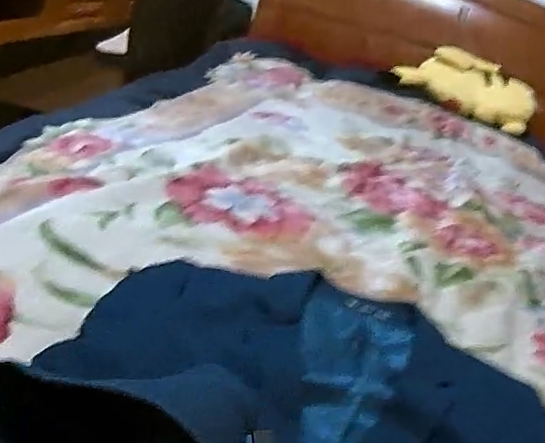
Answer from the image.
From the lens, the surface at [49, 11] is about 1.46 metres away.
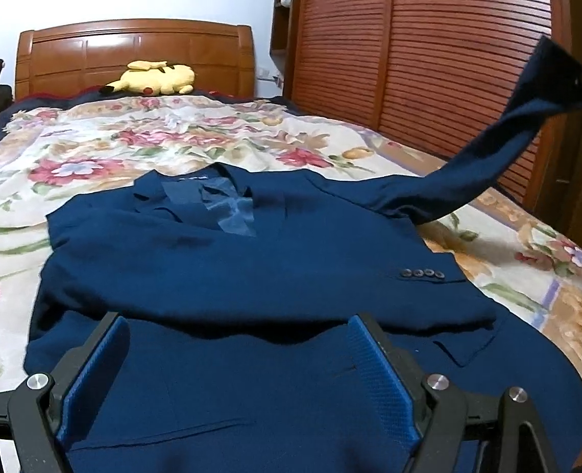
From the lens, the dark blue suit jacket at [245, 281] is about 0.28 metres away.
